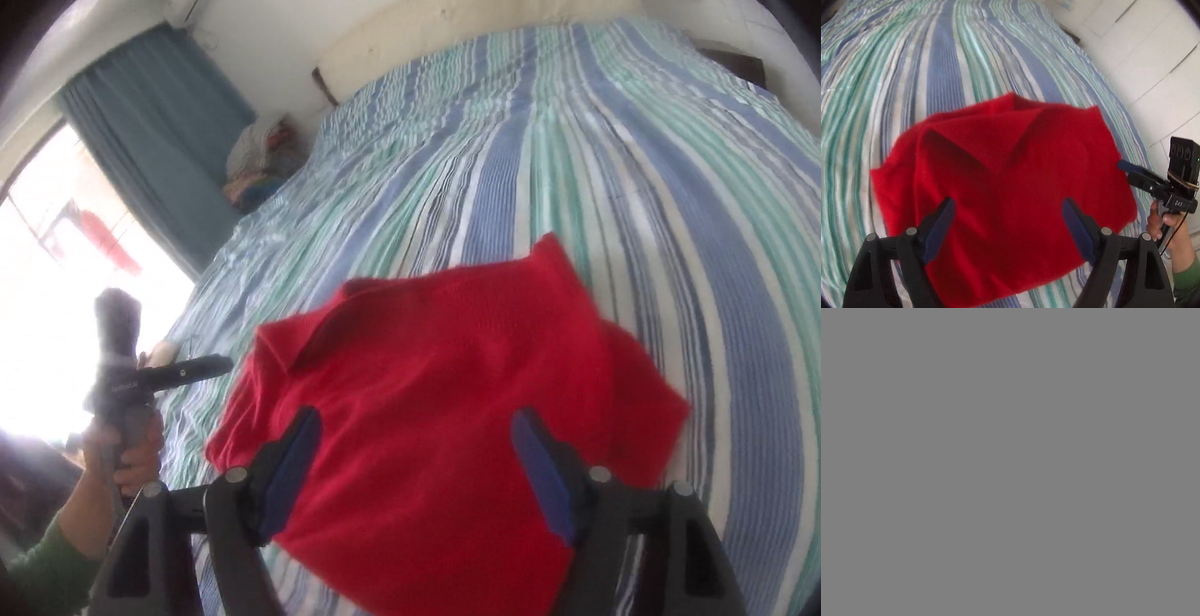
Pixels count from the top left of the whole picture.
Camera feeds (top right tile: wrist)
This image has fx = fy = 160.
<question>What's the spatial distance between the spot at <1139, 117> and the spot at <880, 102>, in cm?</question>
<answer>149.4 centimeters</answer>
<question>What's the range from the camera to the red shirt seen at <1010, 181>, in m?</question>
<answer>0.149 meters</answer>
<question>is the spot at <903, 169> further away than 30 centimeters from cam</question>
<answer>no</answer>
